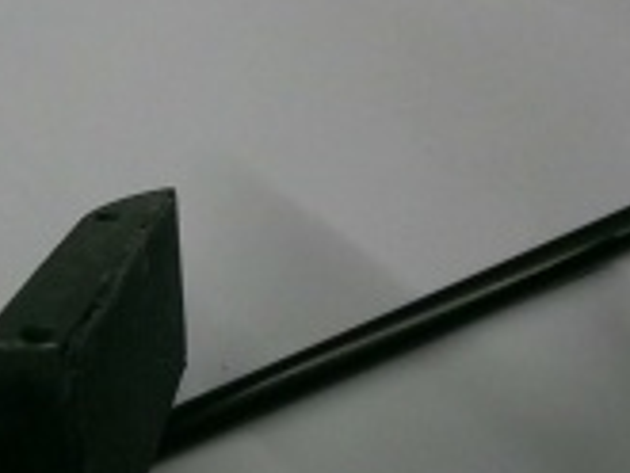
Operator: Compute the depth of the surface at 21,146 in camera coordinates. Report lengths in m.
Robot: 0.13 m
Operator: Compute the depth of the surface at 276,112 in camera coordinates. Report lengths in m.
Robot: 0.13 m
Operator: If I drew a straight line from the surface at 360,249 to the surface at 276,112, how long would it be? Report lengths in m.
Robot: 0.03 m
Operator: Kindly provide the distance between the surface at 181,173 and the surface at 250,356. Report lengths in m.
Robot: 0.03 m
Operator: In this photo, does the surface at 609,150 lie less than 0.2 m from the point the shot was taken from?
Robot: yep
Operator: Does the gap between the lens and the surface at 181,173 exceed 0.06 m?
Robot: yep
